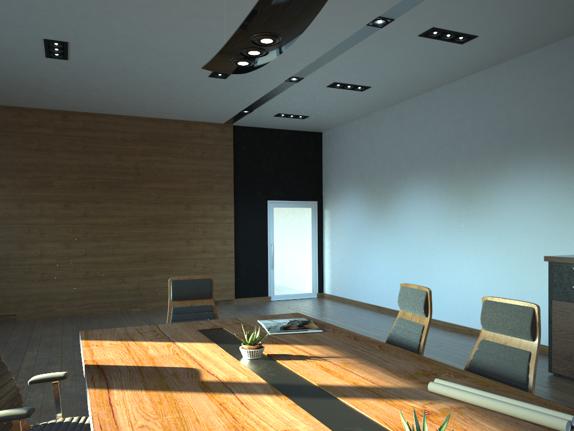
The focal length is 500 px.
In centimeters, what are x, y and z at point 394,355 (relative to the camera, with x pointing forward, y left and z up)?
(287, -62, -68)

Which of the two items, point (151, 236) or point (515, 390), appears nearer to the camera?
point (515, 390)

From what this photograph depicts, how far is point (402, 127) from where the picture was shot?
8526mm

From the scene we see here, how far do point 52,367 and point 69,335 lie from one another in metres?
1.82

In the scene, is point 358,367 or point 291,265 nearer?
point 358,367

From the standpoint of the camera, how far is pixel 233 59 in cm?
291

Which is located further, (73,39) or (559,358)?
(73,39)

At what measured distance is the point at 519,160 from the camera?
634 centimetres

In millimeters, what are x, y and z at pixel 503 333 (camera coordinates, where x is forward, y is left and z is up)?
(2853, -1245, -546)

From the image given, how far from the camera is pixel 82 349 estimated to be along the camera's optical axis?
311 cm

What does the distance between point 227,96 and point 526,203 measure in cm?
479

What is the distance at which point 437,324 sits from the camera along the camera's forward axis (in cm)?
776

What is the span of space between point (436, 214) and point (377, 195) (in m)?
1.65

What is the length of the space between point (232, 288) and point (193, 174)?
2.45 metres

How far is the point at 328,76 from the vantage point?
23.3 ft

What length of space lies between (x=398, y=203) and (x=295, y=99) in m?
2.52

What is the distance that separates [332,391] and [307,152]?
361 inches

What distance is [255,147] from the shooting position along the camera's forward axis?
10.5 metres

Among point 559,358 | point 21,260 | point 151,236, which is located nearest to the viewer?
point 559,358

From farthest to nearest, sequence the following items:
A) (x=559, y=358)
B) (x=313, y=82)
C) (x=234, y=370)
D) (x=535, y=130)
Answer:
(x=313, y=82), (x=535, y=130), (x=559, y=358), (x=234, y=370)

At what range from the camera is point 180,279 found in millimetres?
4389

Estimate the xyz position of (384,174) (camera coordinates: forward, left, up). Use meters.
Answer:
(9.03, -1.78, 1.17)

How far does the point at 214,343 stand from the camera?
322cm
